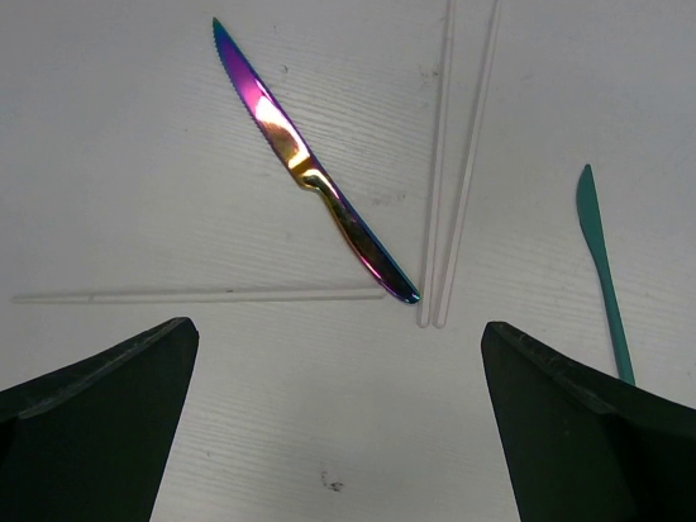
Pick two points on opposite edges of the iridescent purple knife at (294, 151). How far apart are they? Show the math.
Physical size ≈ 20.3 cm
Endpoints: (213, 41), (406, 303)
Size in pixels = sqrt((406 - 213)^2 + (303 - 41)^2) = 325 px
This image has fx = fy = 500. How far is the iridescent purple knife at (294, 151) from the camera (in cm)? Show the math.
Distance from the camera = focal length * physical size / size in pixels = 500 * 20.3 / 325 = 31.2 cm
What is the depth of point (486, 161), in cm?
31.6
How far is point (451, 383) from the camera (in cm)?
31.9
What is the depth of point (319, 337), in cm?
31.3
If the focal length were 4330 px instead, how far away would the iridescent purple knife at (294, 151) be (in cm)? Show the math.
Distance from the camera = focal length * physical size / size in pixels = 4330 * 20.3 / 325 = 270.5 cm
